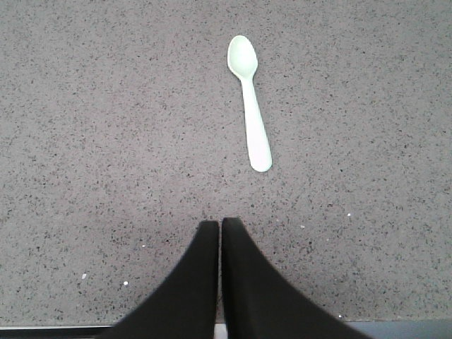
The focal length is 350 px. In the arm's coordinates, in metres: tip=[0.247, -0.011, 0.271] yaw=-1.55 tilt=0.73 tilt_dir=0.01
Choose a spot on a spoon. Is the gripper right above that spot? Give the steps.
Spoon: pixel (251, 99)
Where the gripper would land: (211, 266)
Gap right in the image: about 0.039 m
Gap up in the image: about 0.163 m
Image right, in the arm's axes = (cos(yaw), sin(yaw)) = (cos(-1.55), sin(-1.55)) = (0.021, -1.000)
Image up, in the arm's axes = (-sin(yaw), cos(yaw)) = (1.000, 0.021)
Move = gap right * image right + gap up * image up = 0.039 * (0.021, -1.000) + 0.163 * (1.000, 0.021) = (0.164, -0.036) m
Target = tip + move = (0.247, -0.011) + (0.164, -0.036) = (0.411, -0.047) m
Length of the move = sqrt(0.164^2 + (-0.036)^2) = 0.168 m
Lined up (within 0.02 m)? 0.168 >= 0.02, so no
